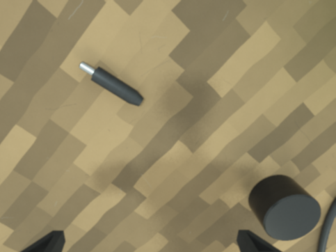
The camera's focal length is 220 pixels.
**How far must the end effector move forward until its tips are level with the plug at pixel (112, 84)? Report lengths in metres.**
The plug at pixel (112, 84) is 0.093 m ahead.

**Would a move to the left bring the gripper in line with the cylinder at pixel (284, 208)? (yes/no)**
no

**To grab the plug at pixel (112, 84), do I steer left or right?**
Going by the photo, left.

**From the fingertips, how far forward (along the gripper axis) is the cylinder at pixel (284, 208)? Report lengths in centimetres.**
7.4 cm or so.

